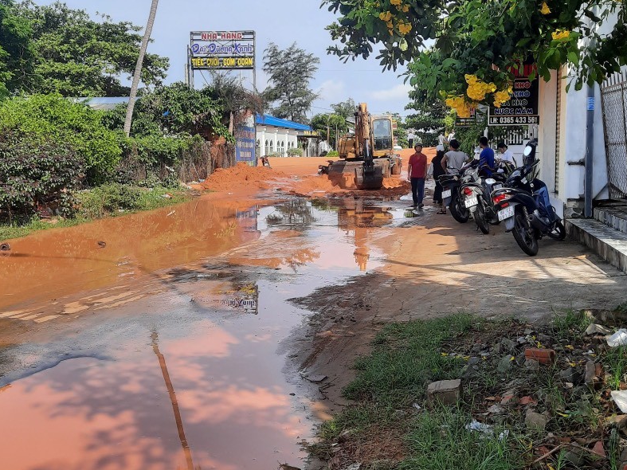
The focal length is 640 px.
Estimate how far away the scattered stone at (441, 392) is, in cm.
406.6
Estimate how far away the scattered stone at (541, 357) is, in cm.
431.2
